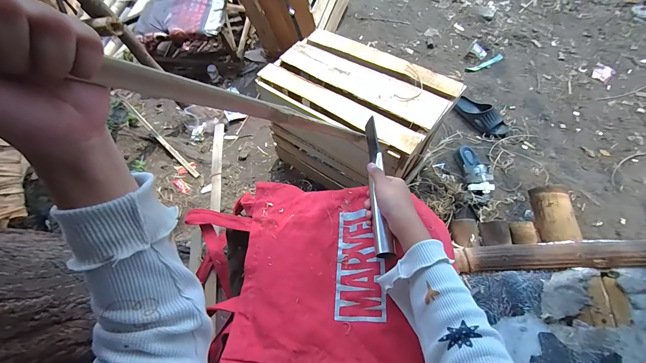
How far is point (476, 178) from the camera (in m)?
1.102
